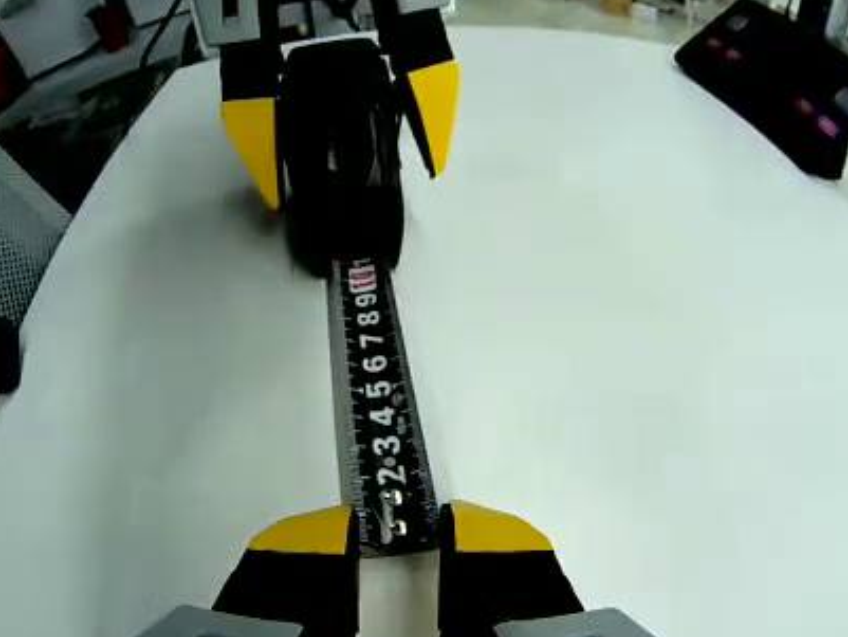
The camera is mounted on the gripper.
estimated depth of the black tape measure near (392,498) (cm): 12
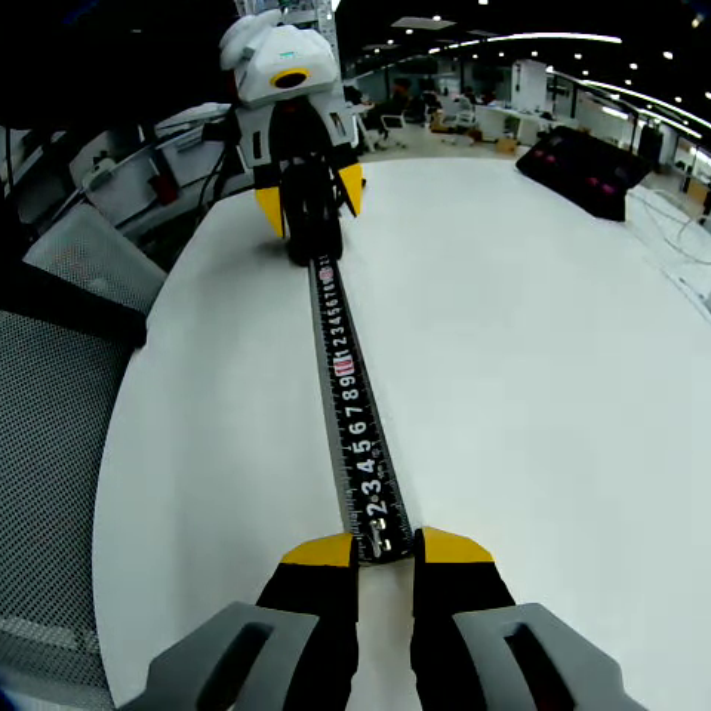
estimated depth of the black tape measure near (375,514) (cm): 12
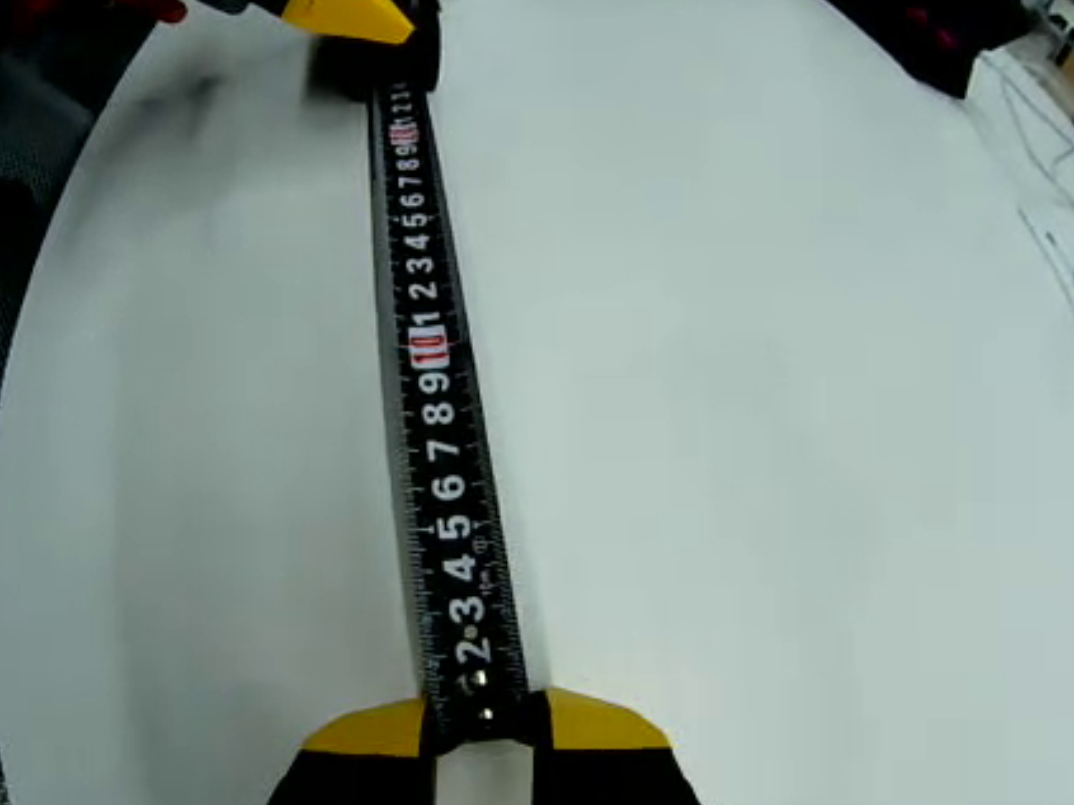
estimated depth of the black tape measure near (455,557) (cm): 12
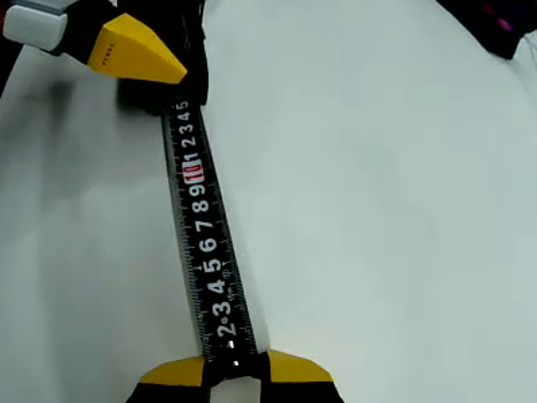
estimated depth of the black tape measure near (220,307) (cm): 11
